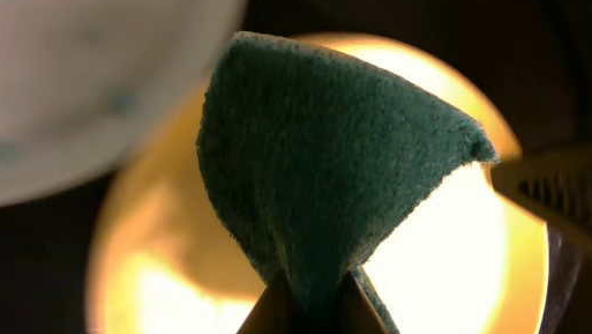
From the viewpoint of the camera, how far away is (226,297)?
155 mm

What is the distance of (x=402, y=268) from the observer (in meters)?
0.17

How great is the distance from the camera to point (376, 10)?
6.69 inches

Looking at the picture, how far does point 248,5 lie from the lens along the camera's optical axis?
0.510 feet

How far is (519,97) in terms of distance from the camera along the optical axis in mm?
195

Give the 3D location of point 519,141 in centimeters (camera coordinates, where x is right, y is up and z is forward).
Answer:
(12.1, 1.4, 19.6)

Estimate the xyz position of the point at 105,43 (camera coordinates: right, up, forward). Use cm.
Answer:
(-7.1, 4.6, 14.1)

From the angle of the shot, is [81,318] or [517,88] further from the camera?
[517,88]

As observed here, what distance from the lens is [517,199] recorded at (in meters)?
0.16

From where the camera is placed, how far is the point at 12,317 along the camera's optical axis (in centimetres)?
13.7

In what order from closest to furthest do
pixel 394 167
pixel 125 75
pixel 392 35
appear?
1. pixel 394 167
2. pixel 125 75
3. pixel 392 35

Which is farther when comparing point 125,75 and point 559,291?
point 559,291

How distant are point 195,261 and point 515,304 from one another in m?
0.15

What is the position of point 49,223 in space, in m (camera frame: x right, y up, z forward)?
(-0.089, -0.020, 0.140)

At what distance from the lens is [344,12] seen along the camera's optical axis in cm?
16.6

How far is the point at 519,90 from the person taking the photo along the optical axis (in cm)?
19.5

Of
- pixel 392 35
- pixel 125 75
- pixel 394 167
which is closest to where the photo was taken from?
pixel 394 167

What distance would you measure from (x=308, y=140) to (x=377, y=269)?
0.11 m

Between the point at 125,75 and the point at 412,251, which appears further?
the point at 412,251

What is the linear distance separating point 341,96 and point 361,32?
0.329 ft

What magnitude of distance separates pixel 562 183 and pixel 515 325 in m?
0.08

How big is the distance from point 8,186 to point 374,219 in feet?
0.42

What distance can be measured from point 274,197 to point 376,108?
0.03 metres
